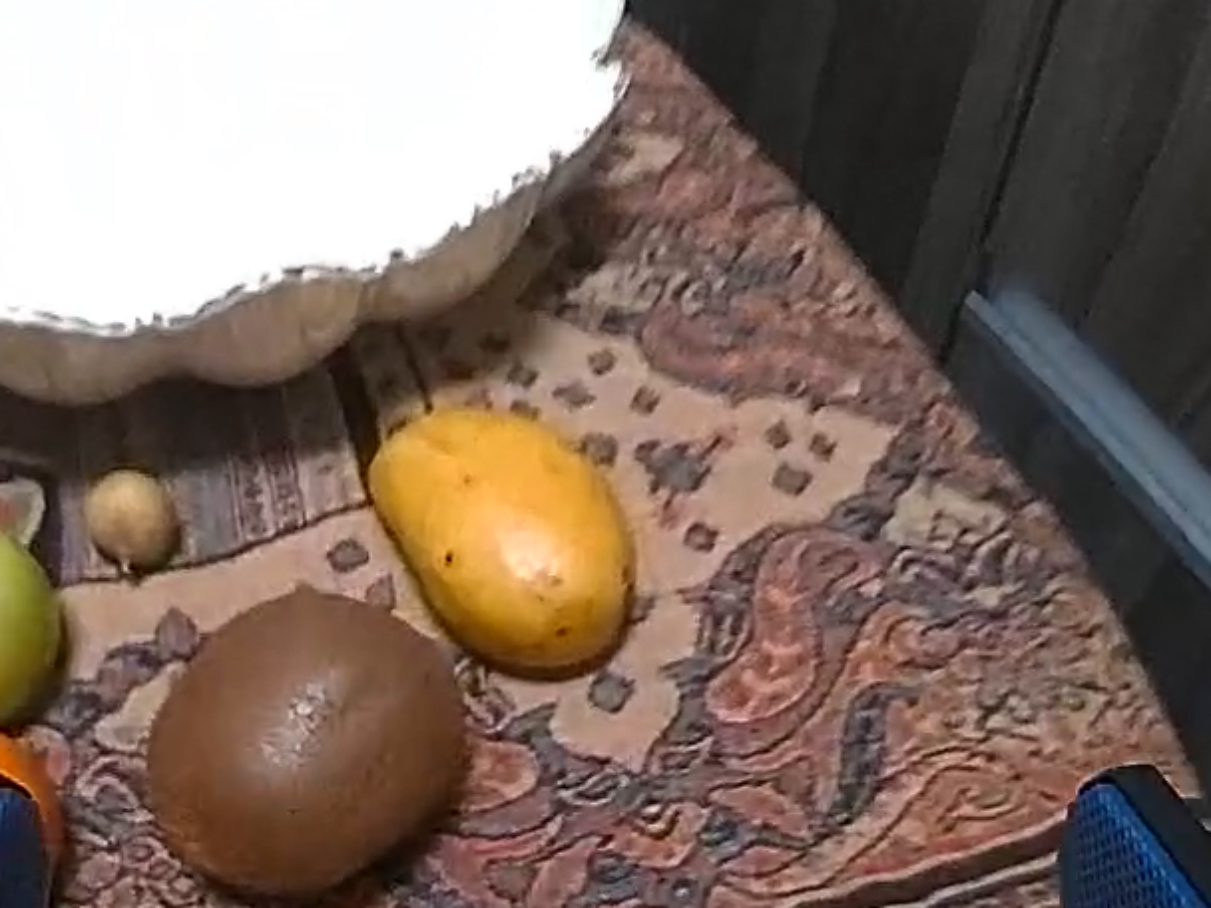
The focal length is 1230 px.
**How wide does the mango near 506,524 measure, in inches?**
1.9 inches or so.

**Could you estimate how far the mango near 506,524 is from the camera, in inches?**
It's roughly 10.4 inches from the lens.

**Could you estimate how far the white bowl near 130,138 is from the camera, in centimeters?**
Approximately 40.8 centimeters.

